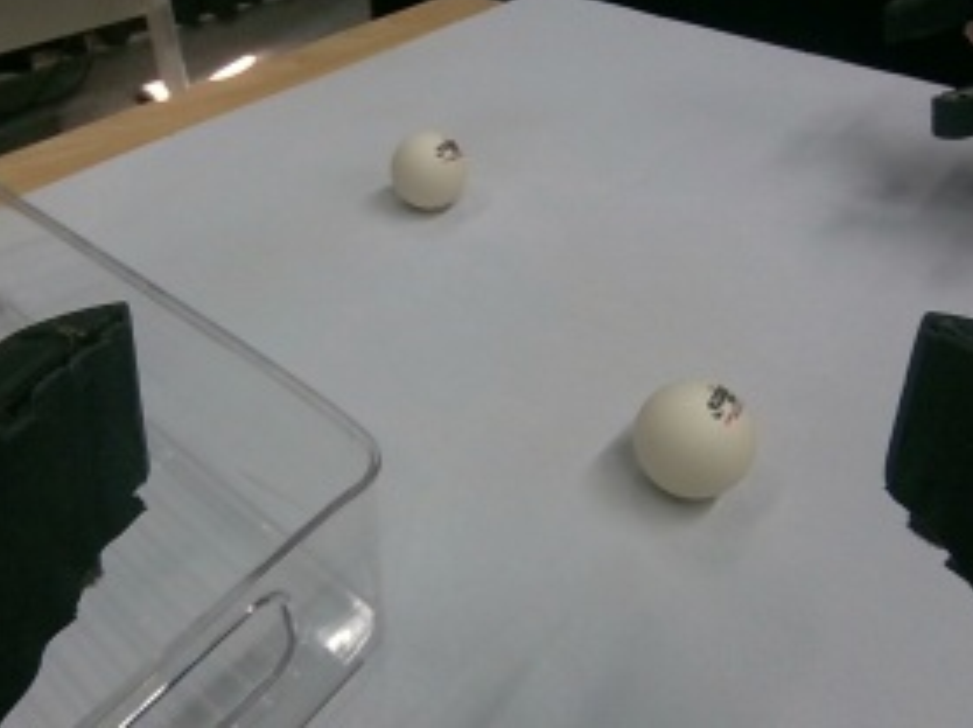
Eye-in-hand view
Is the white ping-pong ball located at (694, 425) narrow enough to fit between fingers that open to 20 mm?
no
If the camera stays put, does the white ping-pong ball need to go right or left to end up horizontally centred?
left
